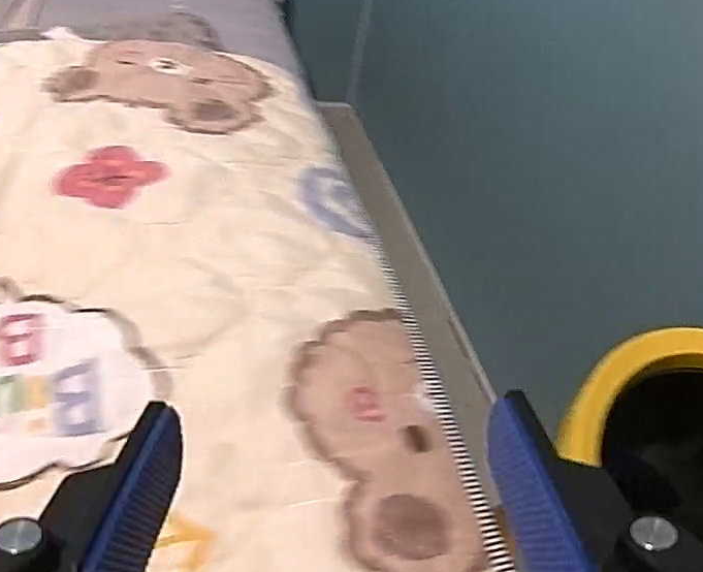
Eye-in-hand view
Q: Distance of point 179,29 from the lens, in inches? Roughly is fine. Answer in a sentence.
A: Relative to the camera, point 179,29 sits at a depth of 29 in.
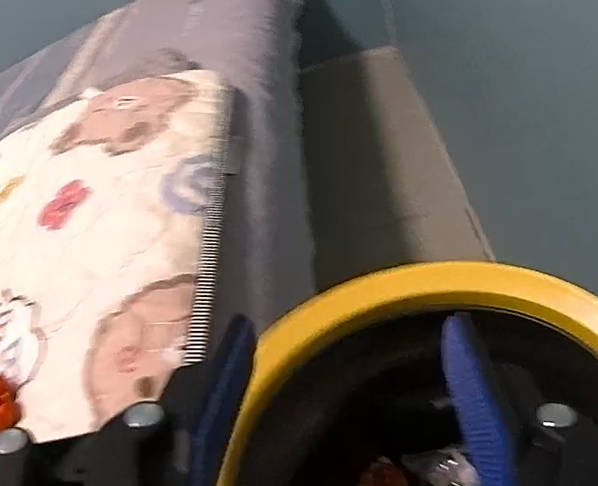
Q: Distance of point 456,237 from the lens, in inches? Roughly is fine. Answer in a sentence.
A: Relative to the camera, point 456,237 sits at a depth of 39 in.
